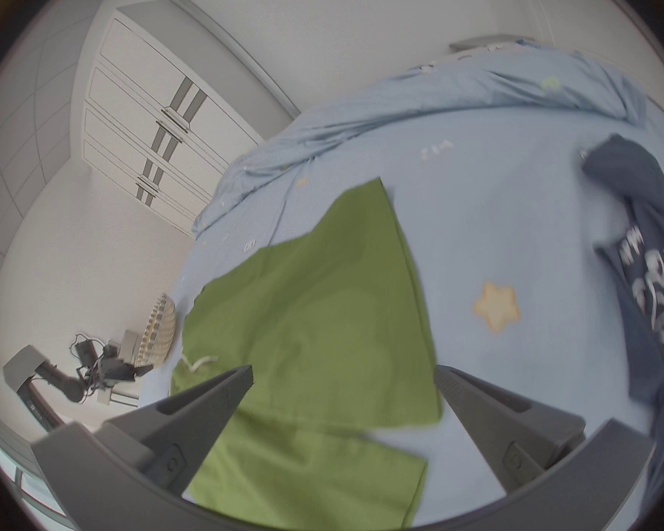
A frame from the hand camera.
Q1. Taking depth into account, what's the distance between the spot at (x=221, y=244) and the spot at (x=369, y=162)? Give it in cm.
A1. Approx. 50.3 centimetres.

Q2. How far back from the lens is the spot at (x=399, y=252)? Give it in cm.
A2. Approx. 18.2 centimetres.

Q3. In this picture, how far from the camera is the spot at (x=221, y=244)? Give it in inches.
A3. Approx. 22.5 inches.

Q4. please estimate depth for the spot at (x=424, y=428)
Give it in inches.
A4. Approx. 3.9 inches.

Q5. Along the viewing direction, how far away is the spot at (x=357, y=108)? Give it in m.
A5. Approx. 0.357 metres.

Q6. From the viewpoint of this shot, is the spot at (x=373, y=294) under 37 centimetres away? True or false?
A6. True.

